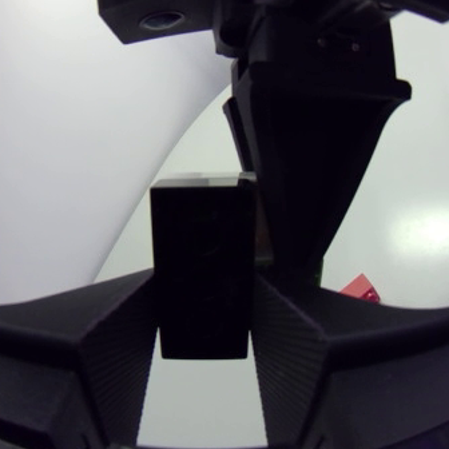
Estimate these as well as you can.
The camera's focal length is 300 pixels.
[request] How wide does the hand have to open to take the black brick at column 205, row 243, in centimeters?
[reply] ~2.9 centimeters
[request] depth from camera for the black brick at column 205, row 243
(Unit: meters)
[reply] ~0.089 meters
